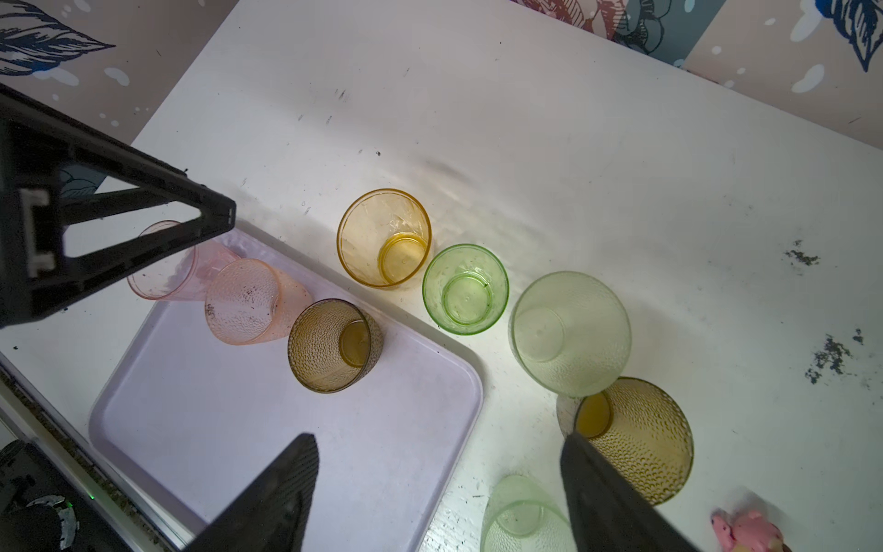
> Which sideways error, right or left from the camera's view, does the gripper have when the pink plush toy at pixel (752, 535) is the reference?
left
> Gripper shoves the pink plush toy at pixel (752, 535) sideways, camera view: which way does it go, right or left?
right
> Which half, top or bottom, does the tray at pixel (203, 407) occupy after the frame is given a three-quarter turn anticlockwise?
top
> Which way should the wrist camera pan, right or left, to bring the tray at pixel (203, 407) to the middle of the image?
left
